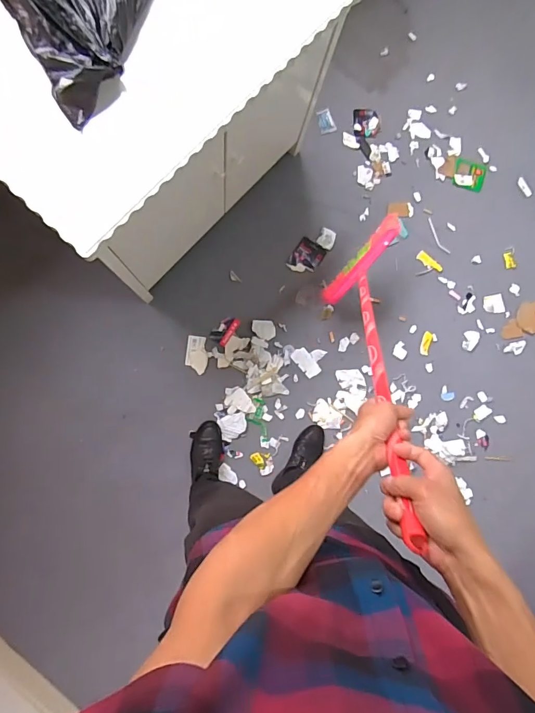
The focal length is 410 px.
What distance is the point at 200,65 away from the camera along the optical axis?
82.1 centimetres

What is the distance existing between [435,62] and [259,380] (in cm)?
135.1

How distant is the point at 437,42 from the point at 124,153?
54.89 inches

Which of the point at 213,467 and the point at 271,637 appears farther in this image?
the point at 213,467

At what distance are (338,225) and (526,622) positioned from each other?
1300mm

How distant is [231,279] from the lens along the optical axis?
1.390 metres

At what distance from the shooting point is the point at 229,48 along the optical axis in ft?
2.702

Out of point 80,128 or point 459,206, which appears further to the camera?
point 459,206

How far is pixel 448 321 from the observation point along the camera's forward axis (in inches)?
57.91

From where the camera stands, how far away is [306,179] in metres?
1.431

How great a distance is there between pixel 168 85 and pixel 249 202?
57.5 centimetres

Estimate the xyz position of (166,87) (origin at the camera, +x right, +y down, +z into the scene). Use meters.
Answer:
(-0.199, -0.532, 0.814)

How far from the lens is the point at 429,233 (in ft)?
4.898

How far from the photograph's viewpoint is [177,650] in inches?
11.46

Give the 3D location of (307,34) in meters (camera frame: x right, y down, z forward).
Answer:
(0.080, -0.641, 0.820)

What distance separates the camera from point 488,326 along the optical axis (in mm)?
1492

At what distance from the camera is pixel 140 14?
76.5cm

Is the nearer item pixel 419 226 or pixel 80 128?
pixel 80 128

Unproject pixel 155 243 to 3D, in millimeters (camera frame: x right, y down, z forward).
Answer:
(-343, -346, 1265)

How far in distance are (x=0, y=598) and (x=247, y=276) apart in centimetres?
131.3

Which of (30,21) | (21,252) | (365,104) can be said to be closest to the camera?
(30,21)

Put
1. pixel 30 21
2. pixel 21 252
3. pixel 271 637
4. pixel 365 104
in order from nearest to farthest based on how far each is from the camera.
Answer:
pixel 271 637
pixel 30 21
pixel 21 252
pixel 365 104

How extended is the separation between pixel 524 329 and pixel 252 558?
1507 mm
